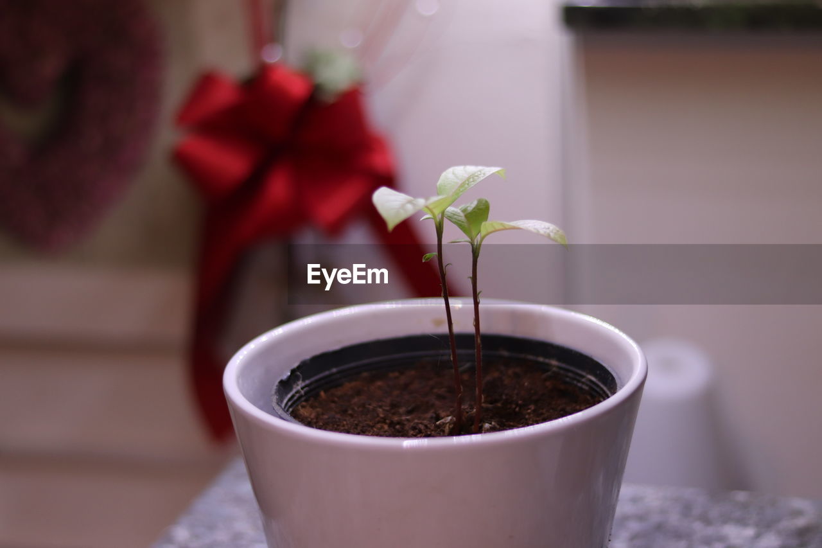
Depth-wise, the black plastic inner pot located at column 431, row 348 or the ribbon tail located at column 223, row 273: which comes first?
black plastic inner pot
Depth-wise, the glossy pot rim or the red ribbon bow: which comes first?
glossy pot rim
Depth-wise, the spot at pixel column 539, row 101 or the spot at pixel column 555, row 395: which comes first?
spot at pixel column 555, row 395
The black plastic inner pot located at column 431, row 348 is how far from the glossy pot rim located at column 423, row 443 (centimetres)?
8.1
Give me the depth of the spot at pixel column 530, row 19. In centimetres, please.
65.4
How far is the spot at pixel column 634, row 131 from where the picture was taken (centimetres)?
65.3
